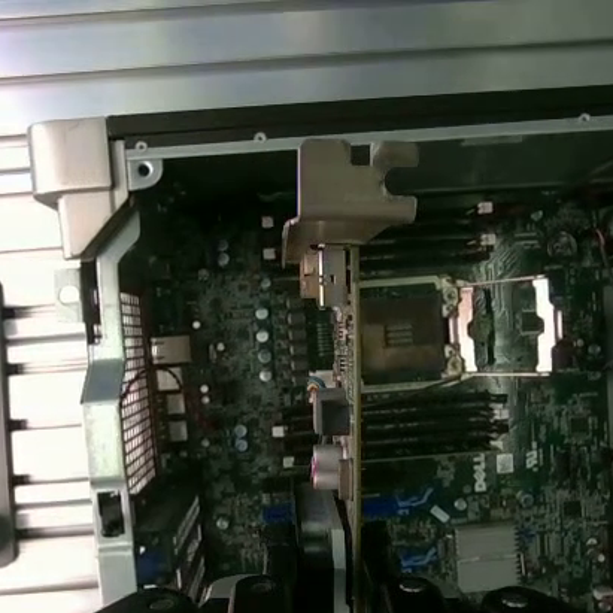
If this photo were printed across a two-page spread, which page would the motherboard located at (483, 436) be on, left or right? right
To centre the silver bracket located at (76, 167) in a zoomed-in view, which direction should the image itself be dragged, left or right? right
